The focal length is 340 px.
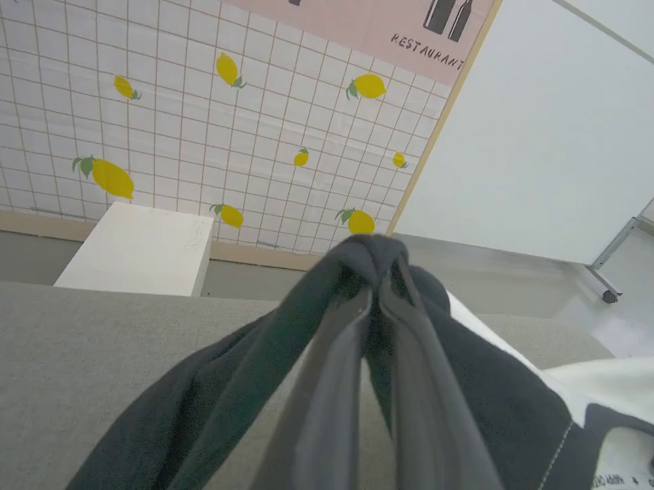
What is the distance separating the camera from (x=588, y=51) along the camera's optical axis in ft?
2.692

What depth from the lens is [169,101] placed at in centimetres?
66.1

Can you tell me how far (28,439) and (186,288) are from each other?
16.18 inches

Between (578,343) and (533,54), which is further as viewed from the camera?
(533,54)

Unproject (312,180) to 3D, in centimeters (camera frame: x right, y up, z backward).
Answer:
(-3.5, 15.5, -79.9)

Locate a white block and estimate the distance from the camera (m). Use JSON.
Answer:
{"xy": [139, 248], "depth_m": 0.704}

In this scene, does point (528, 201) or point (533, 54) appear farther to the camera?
point (528, 201)

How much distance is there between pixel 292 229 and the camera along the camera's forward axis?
2.907 ft

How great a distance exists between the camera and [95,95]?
0.642m

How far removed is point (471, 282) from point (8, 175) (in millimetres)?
1296

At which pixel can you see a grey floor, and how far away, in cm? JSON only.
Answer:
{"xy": [642, 300], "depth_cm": 145.8}

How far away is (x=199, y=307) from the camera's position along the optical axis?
1.248 feet

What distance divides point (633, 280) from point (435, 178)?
1.456m

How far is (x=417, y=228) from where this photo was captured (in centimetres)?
115.9

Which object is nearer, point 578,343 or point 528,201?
point 578,343

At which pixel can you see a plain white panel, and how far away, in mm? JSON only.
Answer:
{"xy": [541, 136], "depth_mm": 980}

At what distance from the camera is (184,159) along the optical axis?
739 millimetres

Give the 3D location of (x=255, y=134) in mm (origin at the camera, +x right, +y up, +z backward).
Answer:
(-149, 234, -718)

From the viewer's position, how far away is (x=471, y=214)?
45.32 inches

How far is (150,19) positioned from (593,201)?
4.803ft
